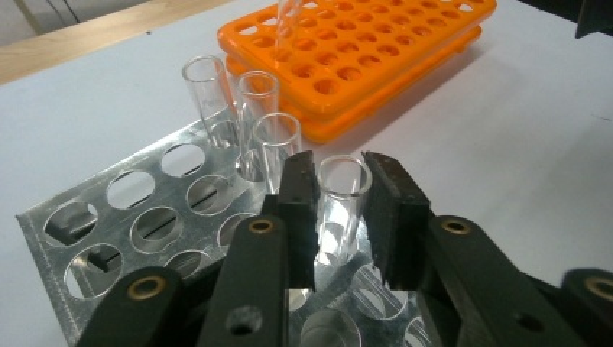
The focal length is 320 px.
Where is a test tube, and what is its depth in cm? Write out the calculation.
Location: (206, 77)
Opposite edges: (197, 105), (230, 97)
Apparent size = √((230 - 197)² + (105 - 97)²) = 34 px
True size ≈ 1.2 cm
Depth = focal length · true size / apparent size = 320 · 1.2 / 34 = 11.3 cm
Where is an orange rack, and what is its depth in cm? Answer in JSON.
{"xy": [360, 46], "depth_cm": 23.8}
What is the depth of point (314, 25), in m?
0.260
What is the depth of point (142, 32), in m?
0.357
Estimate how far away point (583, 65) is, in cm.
32.2
